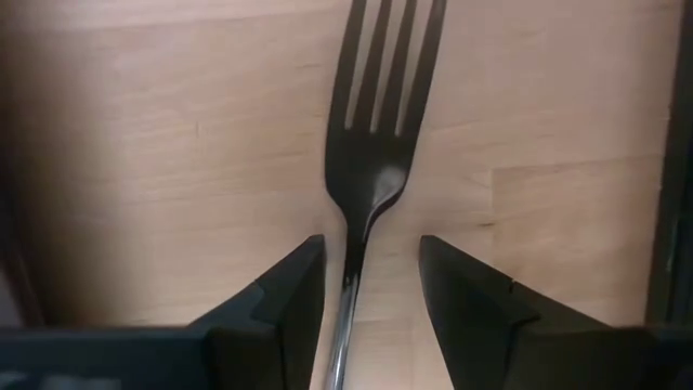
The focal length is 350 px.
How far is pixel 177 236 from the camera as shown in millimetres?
108

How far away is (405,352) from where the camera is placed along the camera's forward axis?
0.383 feet

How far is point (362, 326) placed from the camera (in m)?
0.115

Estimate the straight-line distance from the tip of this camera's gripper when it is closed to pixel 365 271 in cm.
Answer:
0.7

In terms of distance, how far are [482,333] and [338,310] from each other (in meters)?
0.055

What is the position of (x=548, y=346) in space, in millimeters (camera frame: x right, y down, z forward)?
(29, 22, 50)

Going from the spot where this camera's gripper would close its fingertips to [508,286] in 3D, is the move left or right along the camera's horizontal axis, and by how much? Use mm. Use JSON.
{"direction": "right", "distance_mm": 22}

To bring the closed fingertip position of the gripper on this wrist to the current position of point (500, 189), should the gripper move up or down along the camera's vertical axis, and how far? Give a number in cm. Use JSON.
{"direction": "up", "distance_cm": 2.0}

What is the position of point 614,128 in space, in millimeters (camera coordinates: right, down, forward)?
(78, -19, 101)

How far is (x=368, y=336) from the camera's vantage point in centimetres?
11.5

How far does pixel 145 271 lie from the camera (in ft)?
0.361

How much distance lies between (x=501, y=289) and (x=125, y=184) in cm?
10.5

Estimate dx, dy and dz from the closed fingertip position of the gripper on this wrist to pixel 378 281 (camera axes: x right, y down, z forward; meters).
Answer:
(0.000, 0.009, 0.002)

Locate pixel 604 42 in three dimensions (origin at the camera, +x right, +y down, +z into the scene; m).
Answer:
(0.072, -0.042, 0.096)

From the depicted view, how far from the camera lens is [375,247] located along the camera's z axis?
0.357ft

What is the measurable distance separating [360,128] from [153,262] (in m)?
0.077

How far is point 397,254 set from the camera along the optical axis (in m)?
0.109

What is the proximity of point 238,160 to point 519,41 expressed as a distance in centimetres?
8.6

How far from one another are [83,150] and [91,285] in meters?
0.043

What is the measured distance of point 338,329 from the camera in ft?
0.377

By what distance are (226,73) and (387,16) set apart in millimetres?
47

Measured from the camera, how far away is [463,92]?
0.324 ft
